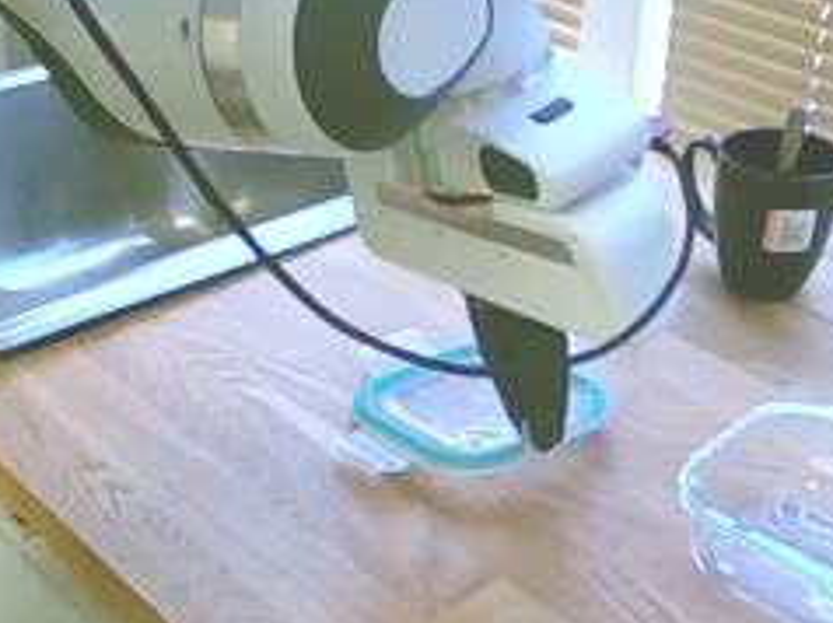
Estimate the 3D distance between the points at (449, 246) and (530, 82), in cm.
11.2
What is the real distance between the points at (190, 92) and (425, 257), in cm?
20.6
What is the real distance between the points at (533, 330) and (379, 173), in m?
0.114
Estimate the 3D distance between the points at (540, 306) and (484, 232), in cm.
4.4
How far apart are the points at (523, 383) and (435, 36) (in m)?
0.242
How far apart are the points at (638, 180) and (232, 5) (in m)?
0.196
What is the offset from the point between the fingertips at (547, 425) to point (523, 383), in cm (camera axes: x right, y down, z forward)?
-1.6, -2.4, -2.5
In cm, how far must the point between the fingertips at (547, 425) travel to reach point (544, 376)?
4.6
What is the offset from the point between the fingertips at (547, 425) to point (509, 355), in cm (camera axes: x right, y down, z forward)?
-2.4, -3.9, -2.9
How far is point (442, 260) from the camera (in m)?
0.695
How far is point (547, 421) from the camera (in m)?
0.718
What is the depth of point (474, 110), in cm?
59.4
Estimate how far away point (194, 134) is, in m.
0.562
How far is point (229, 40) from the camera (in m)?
0.512
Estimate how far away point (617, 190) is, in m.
0.588
